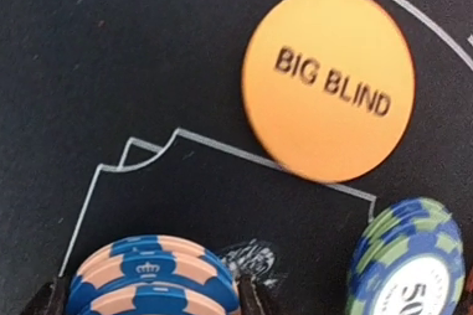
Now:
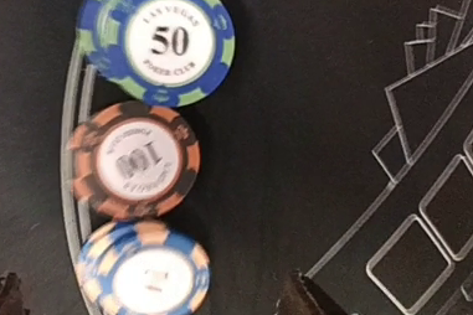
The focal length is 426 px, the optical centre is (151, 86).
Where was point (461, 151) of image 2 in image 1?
out of view
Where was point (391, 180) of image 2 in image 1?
out of view
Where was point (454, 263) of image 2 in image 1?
out of view
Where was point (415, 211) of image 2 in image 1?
out of view
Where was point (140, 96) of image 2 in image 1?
out of view
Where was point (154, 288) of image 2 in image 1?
out of view
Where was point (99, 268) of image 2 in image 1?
out of view
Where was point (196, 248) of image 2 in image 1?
out of view
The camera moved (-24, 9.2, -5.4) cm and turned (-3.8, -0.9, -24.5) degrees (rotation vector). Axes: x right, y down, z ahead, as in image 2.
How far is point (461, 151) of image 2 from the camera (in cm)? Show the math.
Match in image 1: out of view, so can't triangulate
Estimated depth ~ 15.5 cm
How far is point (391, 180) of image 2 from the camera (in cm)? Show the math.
Match in image 1: out of view, so can't triangulate
Estimated depth ~ 15.3 cm
